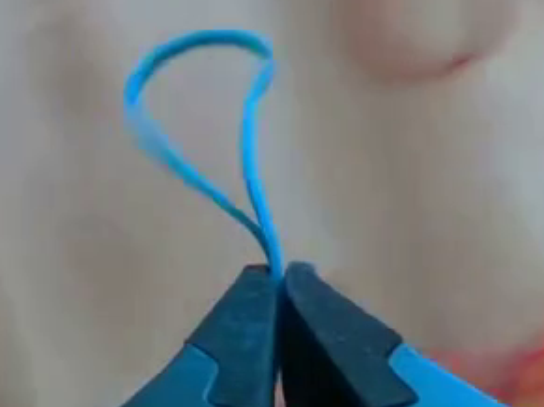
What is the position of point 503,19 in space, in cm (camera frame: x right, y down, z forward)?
(6.7, -5.3, 18.0)

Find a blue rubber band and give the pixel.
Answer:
(204, 131)

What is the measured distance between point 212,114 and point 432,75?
2.52 inches

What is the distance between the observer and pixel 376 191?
0.17m

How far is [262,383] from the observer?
0.213 ft

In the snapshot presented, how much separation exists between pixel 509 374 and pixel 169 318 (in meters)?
0.10

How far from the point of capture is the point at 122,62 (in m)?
0.15

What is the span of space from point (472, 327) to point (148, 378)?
92mm

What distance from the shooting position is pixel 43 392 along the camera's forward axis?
15.1 centimetres

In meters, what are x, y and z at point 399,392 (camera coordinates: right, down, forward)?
(0.013, 0.019, 0.064)

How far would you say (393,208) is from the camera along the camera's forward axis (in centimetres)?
17.3

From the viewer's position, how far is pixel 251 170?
0.529 ft

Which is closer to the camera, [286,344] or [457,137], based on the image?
[286,344]

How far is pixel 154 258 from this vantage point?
157 mm

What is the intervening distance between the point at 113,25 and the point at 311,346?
109mm

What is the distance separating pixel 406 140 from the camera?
0.568 feet

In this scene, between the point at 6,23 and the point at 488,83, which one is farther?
the point at 488,83

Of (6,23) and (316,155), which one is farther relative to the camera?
(316,155)
